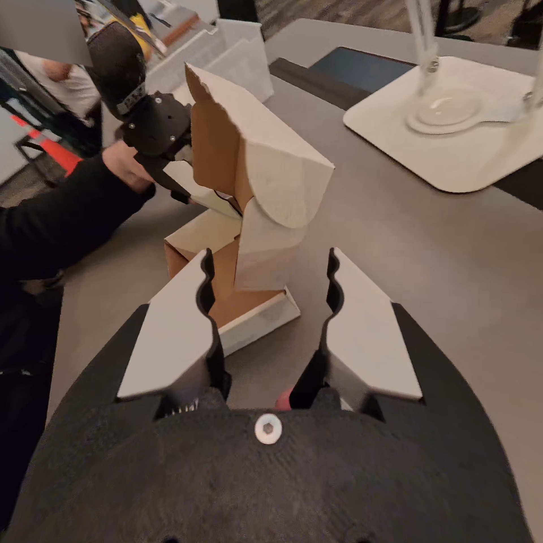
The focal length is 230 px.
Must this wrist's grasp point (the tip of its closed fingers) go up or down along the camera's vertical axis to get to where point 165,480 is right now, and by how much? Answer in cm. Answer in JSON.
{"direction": "down", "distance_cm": 5.4}

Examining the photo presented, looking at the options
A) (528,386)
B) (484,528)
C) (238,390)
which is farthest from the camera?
(238,390)

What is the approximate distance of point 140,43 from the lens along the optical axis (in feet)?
3.004

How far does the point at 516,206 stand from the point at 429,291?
0.366 ft

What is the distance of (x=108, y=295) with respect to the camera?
36.1 centimetres

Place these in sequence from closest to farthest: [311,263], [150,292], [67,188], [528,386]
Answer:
1. [528,386]
2. [311,263]
3. [150,292]
4. [67,188]

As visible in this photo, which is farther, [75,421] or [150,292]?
[150,292]

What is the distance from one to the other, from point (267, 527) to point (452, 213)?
0.900ft

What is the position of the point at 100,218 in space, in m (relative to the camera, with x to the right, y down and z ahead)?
(-0.283, -0.088, 0.377)

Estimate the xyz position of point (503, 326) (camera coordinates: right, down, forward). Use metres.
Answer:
(0.172, 0.041, 0.169)

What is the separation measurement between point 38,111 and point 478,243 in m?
2.384

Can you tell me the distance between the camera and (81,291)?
1.291ft

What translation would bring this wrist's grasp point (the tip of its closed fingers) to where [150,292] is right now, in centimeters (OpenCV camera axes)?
(-17.4, 4.6, 17.5)

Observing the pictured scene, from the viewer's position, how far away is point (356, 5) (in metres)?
2.255

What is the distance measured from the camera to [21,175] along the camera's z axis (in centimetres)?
348.0

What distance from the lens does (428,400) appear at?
0.059 meters

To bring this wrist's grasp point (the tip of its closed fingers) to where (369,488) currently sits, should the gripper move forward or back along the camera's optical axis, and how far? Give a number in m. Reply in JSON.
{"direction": "back", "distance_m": 0.111}

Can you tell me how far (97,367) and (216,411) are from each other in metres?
0.040

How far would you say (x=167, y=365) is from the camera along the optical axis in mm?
66

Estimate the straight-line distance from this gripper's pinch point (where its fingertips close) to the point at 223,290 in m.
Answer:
0.143

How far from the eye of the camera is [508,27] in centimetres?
136.9

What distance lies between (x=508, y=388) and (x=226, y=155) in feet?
0.837

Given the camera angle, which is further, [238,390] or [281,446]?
[238,390]

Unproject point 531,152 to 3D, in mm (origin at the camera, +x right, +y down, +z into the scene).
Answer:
(249, -113, 218)

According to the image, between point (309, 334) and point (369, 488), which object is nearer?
point (369, 488)

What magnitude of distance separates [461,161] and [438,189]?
0.134ft

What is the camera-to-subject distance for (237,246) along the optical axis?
0.999ft
